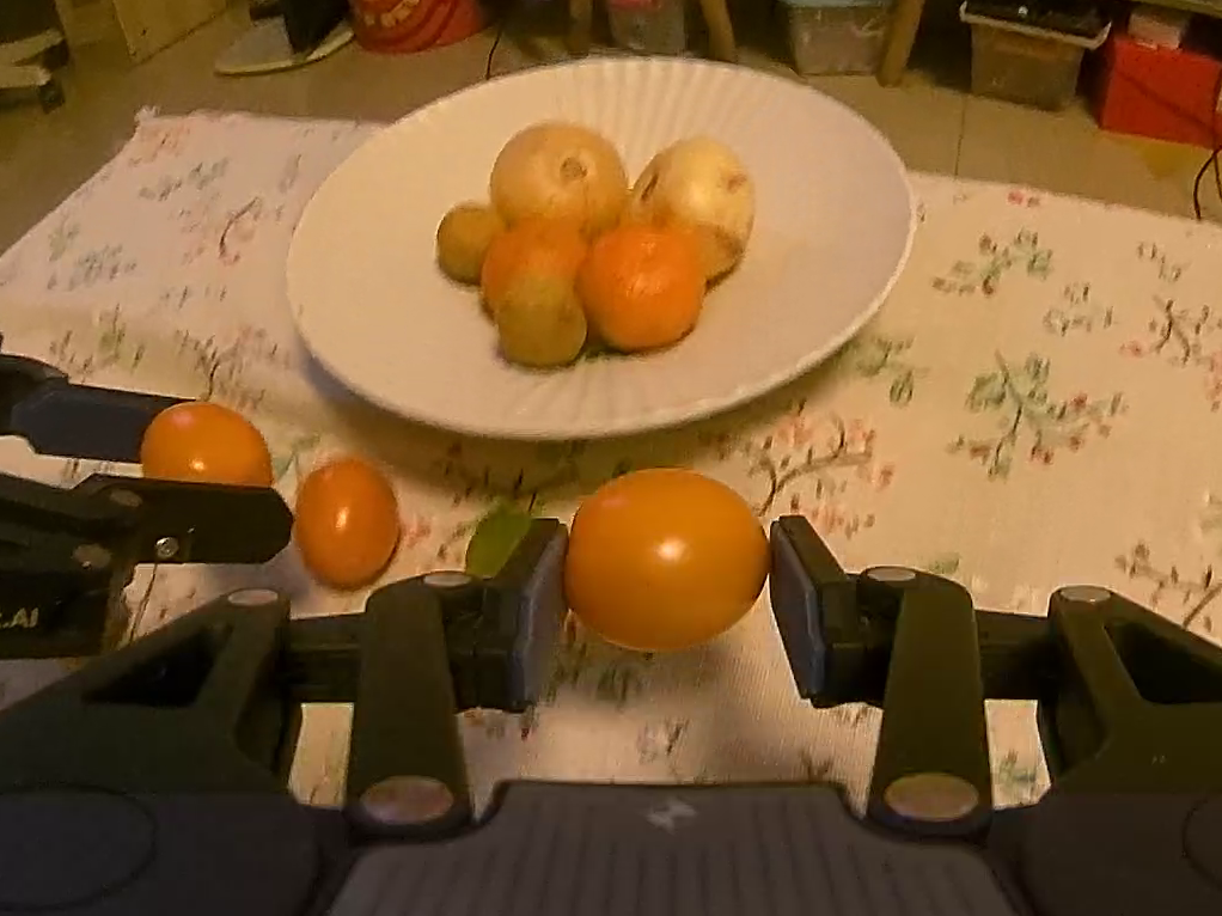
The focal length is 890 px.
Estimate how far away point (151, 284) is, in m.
0.329
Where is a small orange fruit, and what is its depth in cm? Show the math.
Position in the image: (645, 280)
Edge pixels: (629, 223), (654, 347)
Size in the image = √((654 − 629)² + (347 − 223)²) = 126 px
True size ≈ 3.8 cm
Depth = focal length × true size ÷ size in the image = 890 × 3.8 ÷ 126 = 26.8 cm
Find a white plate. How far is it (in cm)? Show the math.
Position in the image: (411, 339)
Edge pixels: (290, 297), (912, 199)
Size in the image = √((912 − 290)² + (297 − 199)²) = 630 px
True size ≈ 20.3 cm
Depth = focal length × true size ÷ size in the image = 890 × 20.3 ÷ 630 = 28.7 cm
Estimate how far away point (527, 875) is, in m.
0.049
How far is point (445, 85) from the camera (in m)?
1.215
